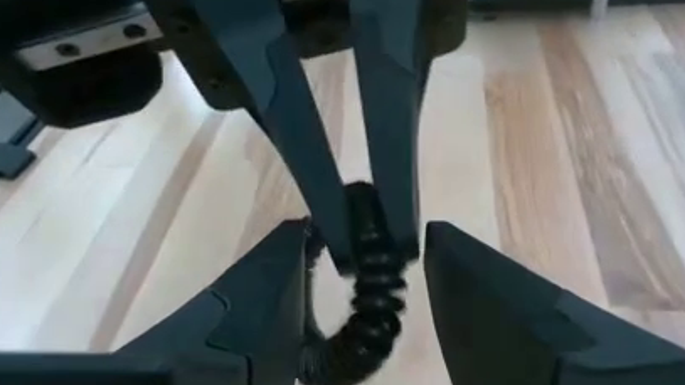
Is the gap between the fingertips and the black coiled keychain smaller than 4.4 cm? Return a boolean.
true
